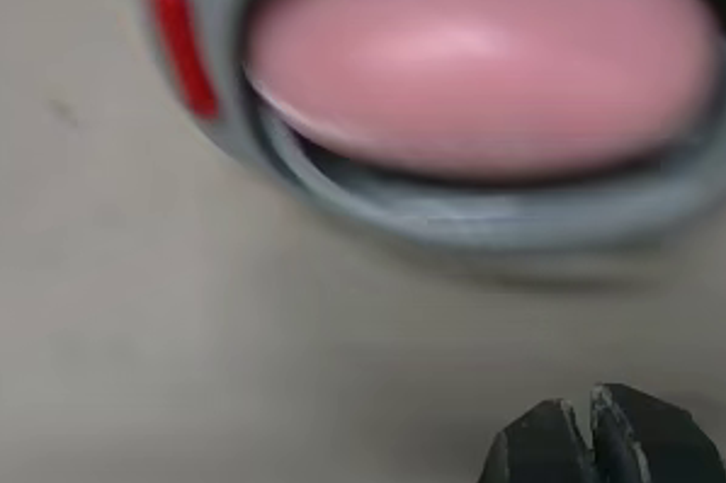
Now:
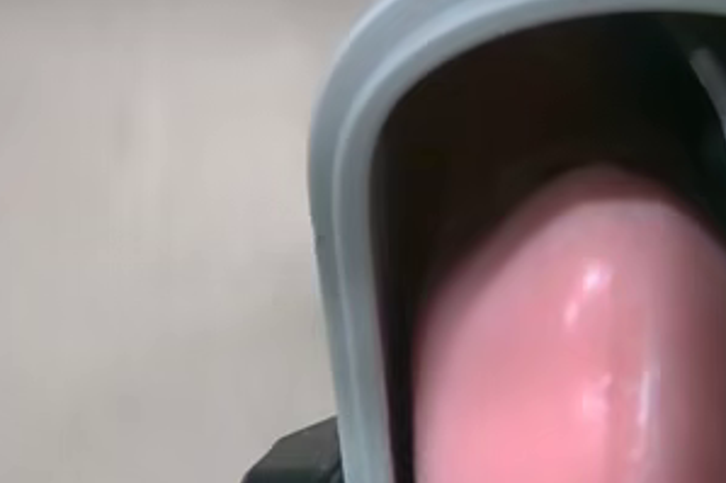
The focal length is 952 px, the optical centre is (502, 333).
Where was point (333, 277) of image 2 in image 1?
moved
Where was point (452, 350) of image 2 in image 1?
moved
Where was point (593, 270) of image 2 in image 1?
moved
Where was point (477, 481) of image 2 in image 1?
moved
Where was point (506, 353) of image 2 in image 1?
moved
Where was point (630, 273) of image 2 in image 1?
moved
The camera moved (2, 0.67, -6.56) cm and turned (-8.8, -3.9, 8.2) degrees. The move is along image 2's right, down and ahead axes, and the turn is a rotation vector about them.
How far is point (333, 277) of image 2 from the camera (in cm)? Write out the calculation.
In image 1: it moved, so can't triangulate
Estimated depth ≈ 6.2 cm
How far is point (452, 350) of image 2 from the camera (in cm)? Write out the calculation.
In image 1: it moved, so can't triangulate
Estimated depth ≈ 6.5 cm
